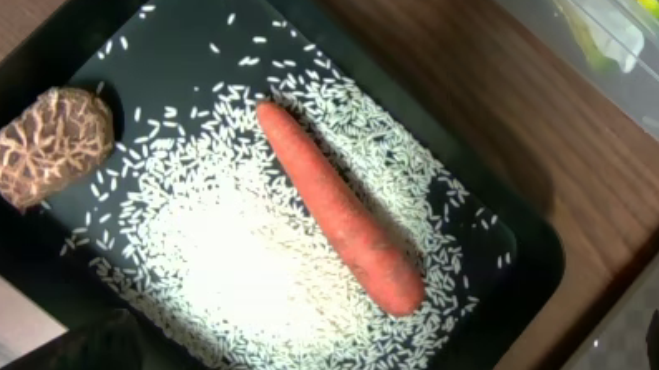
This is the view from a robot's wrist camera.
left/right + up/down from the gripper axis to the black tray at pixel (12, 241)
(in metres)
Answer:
0.19 to the left, 0.09 down
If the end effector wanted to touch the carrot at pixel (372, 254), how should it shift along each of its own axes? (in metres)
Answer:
0.01 to the left, 0.10 down, 0.15 forward
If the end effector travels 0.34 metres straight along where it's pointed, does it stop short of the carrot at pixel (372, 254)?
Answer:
no
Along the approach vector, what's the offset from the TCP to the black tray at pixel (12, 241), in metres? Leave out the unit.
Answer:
0.15
